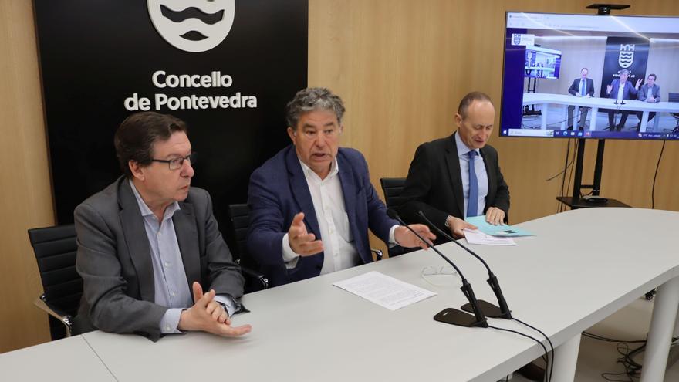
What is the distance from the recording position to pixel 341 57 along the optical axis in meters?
3.65

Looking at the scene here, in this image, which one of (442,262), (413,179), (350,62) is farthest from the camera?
(350,62)

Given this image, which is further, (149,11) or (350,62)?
(350,62)

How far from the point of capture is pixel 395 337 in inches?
59.1

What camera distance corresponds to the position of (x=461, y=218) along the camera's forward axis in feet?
10.0

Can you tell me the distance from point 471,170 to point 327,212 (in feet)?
3.84

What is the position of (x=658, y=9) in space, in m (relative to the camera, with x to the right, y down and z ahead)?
(2.98, -1.70, 4.75)

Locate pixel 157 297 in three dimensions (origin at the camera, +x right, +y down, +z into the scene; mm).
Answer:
(-640, 375, 1786)

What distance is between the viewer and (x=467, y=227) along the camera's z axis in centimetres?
263

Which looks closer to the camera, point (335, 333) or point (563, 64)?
point (335, 333)

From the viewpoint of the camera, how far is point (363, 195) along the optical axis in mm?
2477

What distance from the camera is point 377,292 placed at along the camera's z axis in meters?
1.83

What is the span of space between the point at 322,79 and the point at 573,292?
230 cm

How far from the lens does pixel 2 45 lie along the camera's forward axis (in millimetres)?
2404

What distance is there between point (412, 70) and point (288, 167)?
6.89 feet

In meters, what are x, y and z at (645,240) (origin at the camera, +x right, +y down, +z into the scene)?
(1.54, 0.25, 2.56)

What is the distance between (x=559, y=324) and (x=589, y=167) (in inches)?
149

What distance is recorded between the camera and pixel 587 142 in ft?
16.0

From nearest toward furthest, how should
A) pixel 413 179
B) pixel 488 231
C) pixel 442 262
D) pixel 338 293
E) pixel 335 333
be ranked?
pixel 335 333 → pixel 338 293 → pixel 442 262 → pixel 488 231 → pixel 413 179

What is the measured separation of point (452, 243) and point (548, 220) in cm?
81

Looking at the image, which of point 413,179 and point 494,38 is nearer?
point 413,179

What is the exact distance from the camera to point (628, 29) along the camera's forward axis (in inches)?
153

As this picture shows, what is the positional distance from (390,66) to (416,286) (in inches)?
95.4
